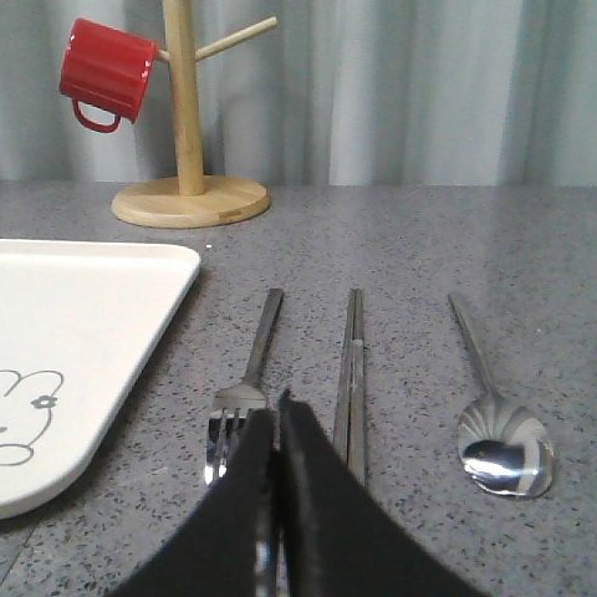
Is the fork at 250,374 left or right of the robot hand?
1: left 2: right
1
how far r the fingers from the spoon at 498,424
1: 7.2 inches 2: 4.4 inches
1
Along the gripper's axis, how far is the fork at 250,374 ahead of the jaws?
1: 10.5 inches 2: 15.7 inches 3: 7.0 inches 4: 23.7 inches
3
